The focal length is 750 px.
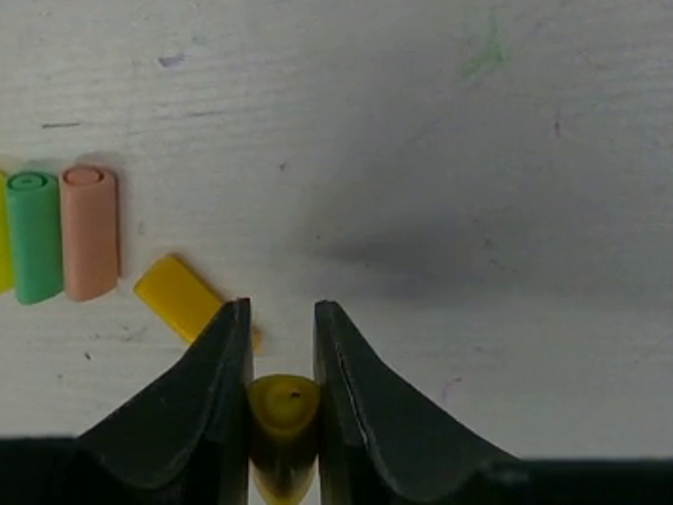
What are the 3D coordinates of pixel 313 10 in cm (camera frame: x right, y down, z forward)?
(-0.4, -4.5, 13.7)

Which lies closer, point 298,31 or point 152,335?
point 298,31

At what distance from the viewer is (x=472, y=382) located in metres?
0.176

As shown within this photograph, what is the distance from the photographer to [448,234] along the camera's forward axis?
0.513 feet

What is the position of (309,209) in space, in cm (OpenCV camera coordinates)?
(-0.6, -0.9, 16.0)

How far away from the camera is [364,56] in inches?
5.50

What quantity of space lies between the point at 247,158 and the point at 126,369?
2.95 inches

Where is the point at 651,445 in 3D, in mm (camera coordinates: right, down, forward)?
(70, 43, 175)

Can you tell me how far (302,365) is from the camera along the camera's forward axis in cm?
18.3

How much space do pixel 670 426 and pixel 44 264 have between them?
14.6 cm

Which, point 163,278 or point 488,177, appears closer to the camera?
point 488,177

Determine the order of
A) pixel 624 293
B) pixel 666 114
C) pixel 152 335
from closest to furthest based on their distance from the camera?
pixel 666 114 → pixel 624 293 → pixel 152 335

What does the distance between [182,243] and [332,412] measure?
85 mm

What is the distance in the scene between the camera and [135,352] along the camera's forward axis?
7.59 inches

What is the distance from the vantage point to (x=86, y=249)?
0.167m

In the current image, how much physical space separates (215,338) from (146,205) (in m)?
0.060

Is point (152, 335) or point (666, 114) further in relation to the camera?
point (152, 335)

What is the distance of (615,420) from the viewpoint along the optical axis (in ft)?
0.568

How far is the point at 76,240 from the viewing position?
0.166m

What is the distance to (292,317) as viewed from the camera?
176 mm

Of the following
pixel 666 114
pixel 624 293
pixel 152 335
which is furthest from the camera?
pixel 152 335
